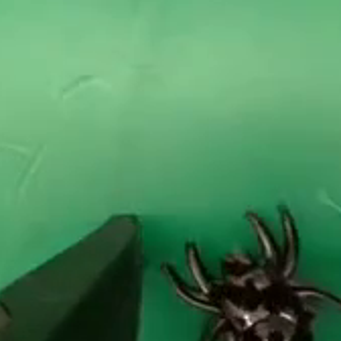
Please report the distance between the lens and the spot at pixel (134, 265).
Approximately 9.8cm

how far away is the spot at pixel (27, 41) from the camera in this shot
Approximately 10.9cm

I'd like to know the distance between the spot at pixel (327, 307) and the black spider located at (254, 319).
Approximately 1.2cm

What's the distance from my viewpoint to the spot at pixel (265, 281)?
Approximately 10.6cm

